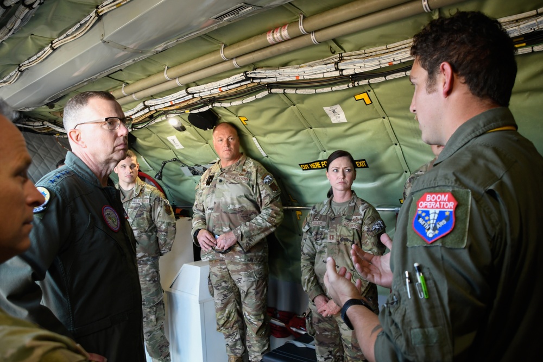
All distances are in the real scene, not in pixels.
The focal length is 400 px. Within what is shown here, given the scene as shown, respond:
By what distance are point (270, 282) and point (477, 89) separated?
3974mm

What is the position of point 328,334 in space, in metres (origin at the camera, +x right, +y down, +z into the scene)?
(0.45, 1.20, 3.12)

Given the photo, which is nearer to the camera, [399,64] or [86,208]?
[86,208]

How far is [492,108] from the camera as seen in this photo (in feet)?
3.63

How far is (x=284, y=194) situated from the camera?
4348mm

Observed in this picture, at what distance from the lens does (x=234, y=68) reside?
3.21m

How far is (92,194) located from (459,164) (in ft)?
5.09

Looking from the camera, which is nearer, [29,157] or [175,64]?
[29,157]

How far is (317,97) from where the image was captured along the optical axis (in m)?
3.14

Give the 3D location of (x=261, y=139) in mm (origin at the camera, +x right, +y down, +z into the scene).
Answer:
(-96, -414, 4020)

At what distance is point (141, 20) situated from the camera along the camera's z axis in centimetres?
220

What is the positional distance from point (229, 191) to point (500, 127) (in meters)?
3.00

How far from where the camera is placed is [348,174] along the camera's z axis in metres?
3.18

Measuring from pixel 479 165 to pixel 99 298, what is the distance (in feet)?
5.07

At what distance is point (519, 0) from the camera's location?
79.4 inches

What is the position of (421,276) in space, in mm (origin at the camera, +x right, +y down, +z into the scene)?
(362, 230, 958)

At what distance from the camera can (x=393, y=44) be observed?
2.48m

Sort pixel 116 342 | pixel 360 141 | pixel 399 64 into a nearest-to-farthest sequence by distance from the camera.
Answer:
1. pixel 116 342
2. pixel 399 64
3. pixel 360 141

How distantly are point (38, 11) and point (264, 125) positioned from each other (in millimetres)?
2003

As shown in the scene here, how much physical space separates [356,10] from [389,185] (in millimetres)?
1705

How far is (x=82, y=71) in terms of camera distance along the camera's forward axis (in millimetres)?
2893

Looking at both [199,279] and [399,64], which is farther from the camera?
[199,279]

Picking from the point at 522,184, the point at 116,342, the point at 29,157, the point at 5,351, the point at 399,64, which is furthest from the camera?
the point at 399,64
